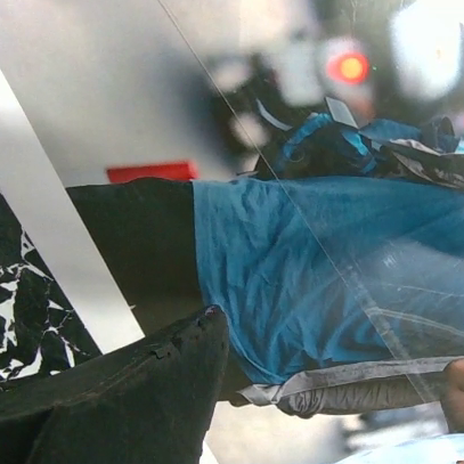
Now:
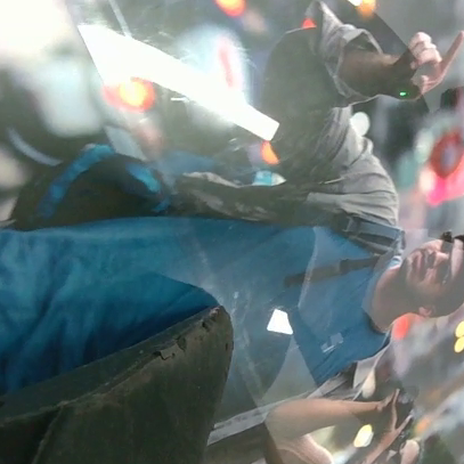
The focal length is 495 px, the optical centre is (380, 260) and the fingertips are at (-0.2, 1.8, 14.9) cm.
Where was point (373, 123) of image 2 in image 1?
out of view
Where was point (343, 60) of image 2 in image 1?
out of view
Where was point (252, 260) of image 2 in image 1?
[446, 224]
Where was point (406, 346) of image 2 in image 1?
out of view
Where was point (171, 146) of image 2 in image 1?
[379, 115]
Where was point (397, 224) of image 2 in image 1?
out of view
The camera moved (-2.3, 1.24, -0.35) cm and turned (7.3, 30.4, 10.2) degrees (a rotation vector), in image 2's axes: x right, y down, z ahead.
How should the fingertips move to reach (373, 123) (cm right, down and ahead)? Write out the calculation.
Match in image 1: out of view, so can't triangulate
Depth ~ 16.4 cm
Right of the camera = (x - centre x) * depth / focal length = (373 - 380) * 16.4 / 495 = -0.2 cm
Down from the camera = (y - centre y) * depth / focal length = (123 - 260) * 16.4 / 495 = -4.5 cm
Offset = (right, down, depth) - fingertips = (-0.2, -4.5, 16.4) - (-0.2, 1.8, 14.9) = (0.0, -6.3, 1.5) cm
If I closed now, would that point be between the fingertips? no
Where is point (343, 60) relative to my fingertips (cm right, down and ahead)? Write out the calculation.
Match in image 1: out of view, so can't triangulate
Depth ~ 14.9 cm
Right of the camera = (x - centre x) * depth / focal length = (343 - 380) * 14.9 / 495 = -1.1 cm
Down from the camera = (y - centre y) * depth / focal length = (60 - 260) * 14.9 / 495 = -6.0 cm
Offset = (right, down, depth) - fingertips = (-1.1, -6.0, 14.9) - (-0.2, 1.8, 14.9) = (-0.9, -7.8, 0.0) cm
If I closed now, would that point be between the fingertips? no
